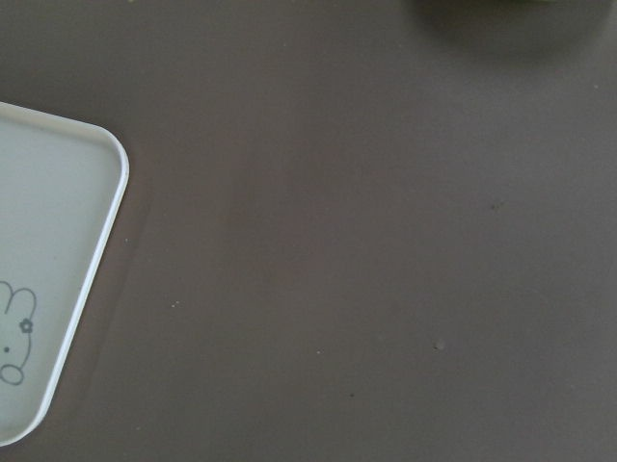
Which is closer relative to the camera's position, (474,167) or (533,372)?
(533,372)

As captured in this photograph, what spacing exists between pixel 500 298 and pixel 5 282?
33.4cm

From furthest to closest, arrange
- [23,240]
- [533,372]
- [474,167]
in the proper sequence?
[23,240] → [474,167] → [533,372]

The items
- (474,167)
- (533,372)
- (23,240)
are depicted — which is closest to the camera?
(533,372)

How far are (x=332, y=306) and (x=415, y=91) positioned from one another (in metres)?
0.154

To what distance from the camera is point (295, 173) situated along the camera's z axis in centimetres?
30.1

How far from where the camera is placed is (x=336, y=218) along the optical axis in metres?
0.293

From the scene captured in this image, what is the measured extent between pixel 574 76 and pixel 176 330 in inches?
12.10

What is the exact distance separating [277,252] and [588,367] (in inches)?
7.84

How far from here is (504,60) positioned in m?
0.295

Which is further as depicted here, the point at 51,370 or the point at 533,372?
the point at 51,370

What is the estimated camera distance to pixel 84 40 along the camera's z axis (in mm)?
338

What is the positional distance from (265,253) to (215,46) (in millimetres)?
156

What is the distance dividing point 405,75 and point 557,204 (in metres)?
0.128

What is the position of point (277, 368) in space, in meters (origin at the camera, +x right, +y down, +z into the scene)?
(-0.021, 0.088, 0.283)

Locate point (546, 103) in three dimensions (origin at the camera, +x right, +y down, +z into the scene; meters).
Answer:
(0.152, -0.081, 0.287)

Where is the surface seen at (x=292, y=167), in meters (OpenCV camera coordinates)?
(-0.012, -0.042, 0.302)

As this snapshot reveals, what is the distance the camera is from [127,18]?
0.336 meters

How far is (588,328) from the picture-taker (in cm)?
26.4

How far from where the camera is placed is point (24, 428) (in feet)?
0.958

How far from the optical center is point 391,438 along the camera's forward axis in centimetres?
26.8

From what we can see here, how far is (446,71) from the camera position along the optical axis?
0.298m

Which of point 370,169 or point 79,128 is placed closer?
point 370,169
